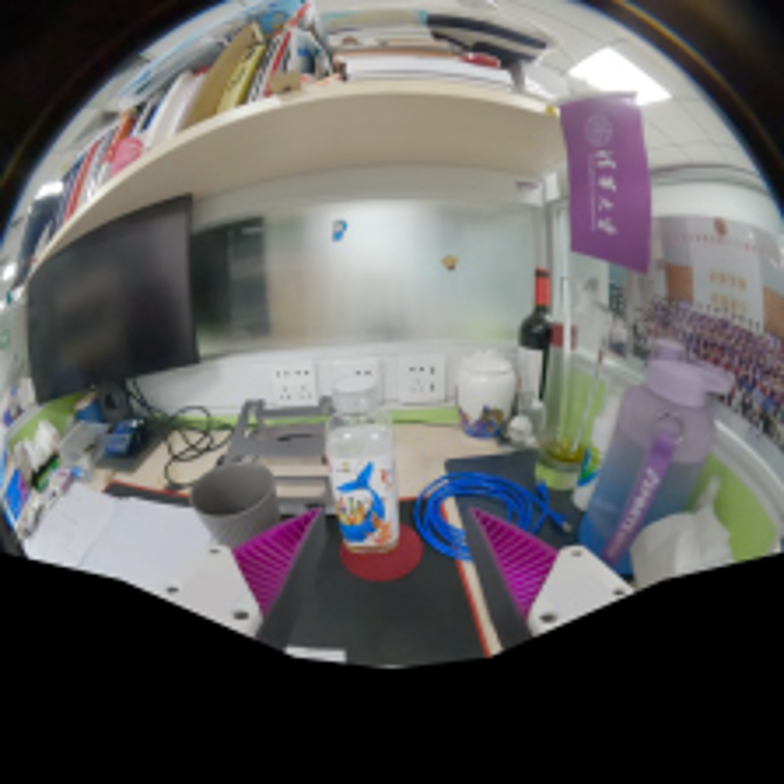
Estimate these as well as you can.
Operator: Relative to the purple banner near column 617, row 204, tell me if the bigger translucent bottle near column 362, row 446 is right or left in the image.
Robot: left
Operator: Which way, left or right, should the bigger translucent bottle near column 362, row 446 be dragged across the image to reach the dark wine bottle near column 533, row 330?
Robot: right
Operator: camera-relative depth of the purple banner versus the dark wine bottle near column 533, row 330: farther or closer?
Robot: closer
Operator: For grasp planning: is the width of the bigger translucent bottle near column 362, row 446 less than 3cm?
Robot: nope
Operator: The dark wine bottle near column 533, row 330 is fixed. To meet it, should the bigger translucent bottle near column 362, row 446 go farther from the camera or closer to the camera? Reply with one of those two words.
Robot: farther
